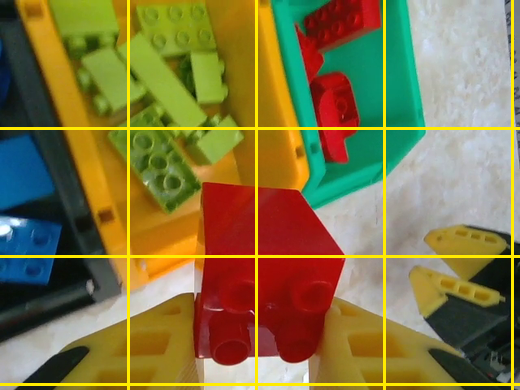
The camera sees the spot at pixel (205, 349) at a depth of 3.0 inches.
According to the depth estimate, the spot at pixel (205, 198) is 3.7 inches from the camera.
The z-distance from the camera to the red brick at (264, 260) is 2.8 inches.
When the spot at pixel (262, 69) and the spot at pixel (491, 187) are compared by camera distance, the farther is the spot at pixel (491, 187).
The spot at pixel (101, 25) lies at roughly 7.0 inches from the camera.
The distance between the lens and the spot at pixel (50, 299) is 6.6 inches.
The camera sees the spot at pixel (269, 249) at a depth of 2.9 inches.
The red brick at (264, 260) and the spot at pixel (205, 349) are 1.1 inches apart.
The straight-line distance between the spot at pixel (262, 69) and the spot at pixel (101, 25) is 3.7 inches.
